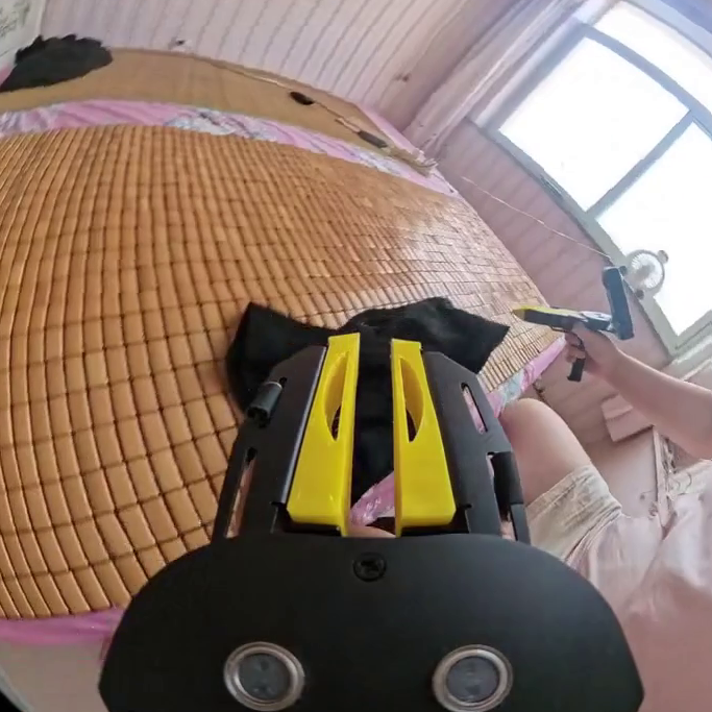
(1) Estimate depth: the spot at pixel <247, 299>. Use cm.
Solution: 44.2 centimetres
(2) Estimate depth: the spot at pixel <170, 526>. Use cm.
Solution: 24.3 centimetres
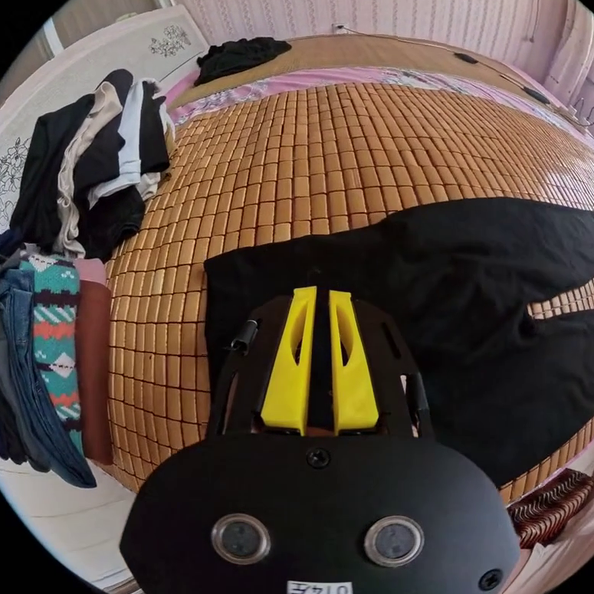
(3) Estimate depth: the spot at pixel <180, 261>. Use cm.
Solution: 31.3 centimetres
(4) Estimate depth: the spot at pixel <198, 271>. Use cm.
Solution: 30.1 centimetres
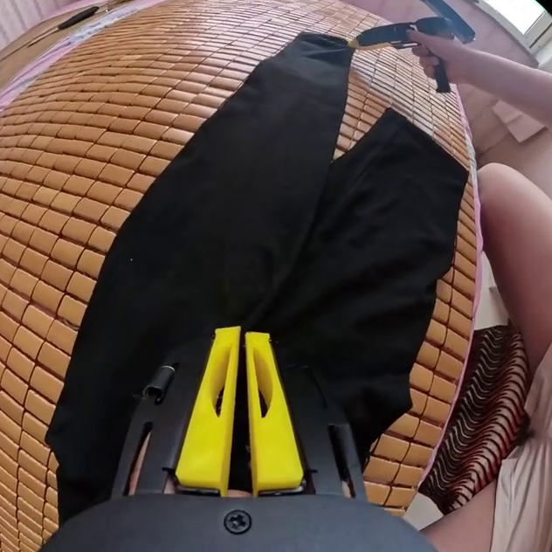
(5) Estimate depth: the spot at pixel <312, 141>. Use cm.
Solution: 29.7 centimetres
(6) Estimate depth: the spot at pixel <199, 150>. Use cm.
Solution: 27.0 centimetres
